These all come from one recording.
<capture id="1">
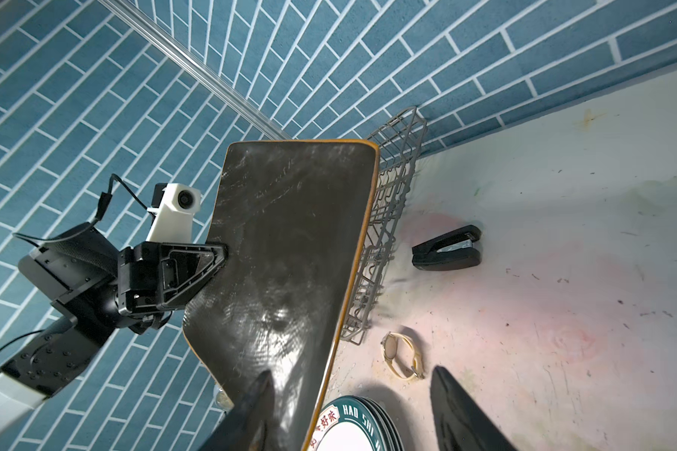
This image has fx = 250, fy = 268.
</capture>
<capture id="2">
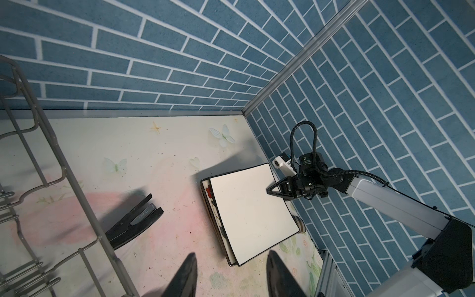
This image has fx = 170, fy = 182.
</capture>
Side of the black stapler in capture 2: left.
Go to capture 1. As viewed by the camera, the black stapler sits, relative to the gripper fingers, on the right.
